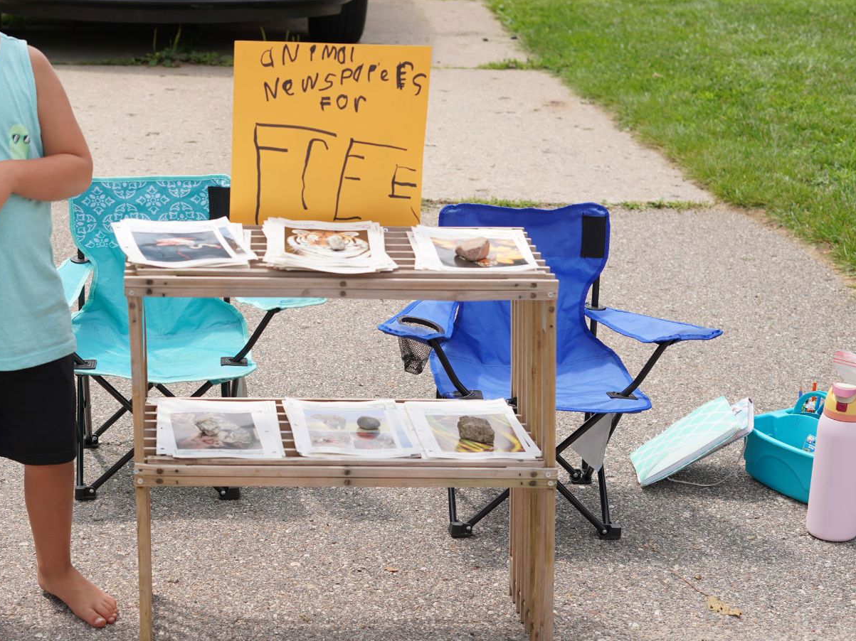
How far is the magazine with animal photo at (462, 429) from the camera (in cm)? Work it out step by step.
Edge pixels: (404, 404), (541, 453)
True span ≈ 32.9 cm
Span in the image = √((541 - 404)² + (453 - 404)²) = 145 px
Focal length ≈ 1320 px
Depth = focal length × true span / span in the image = 1320 × 32.9 / 145 = 299.5 cm
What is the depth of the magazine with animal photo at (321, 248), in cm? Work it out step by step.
Edge pixels: (262, 259), (397, 264)
True span ≈ 29.1 cm
Span in the image = √((397 - 262)² + (264 - 259)²) = 135 px
Depth = focal length × true span / span in the image = 1320 × 29.1 / 135 = 284.5 cm
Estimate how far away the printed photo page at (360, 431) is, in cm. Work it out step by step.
Edge pixels: (291, 428), (412, 430)
True span ≈ 27.5 cm
Span in the image = √((412 - 291)² + (430 - 428)²) = 121 px
Depth = focal length × true span / span in the image = 1320 × 27.5 / 121 = 300.0 cm
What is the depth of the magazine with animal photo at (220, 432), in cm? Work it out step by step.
Edge pixels: (157, 428), (279, 429)
True span ≈ 27.8 cm
Span in the image = √((279 - 157)² + (429 - 428)²) = 122 px
Depth = focal length × true span / span in the image = 1320 × 27.8 / 122 = 300.8 cm
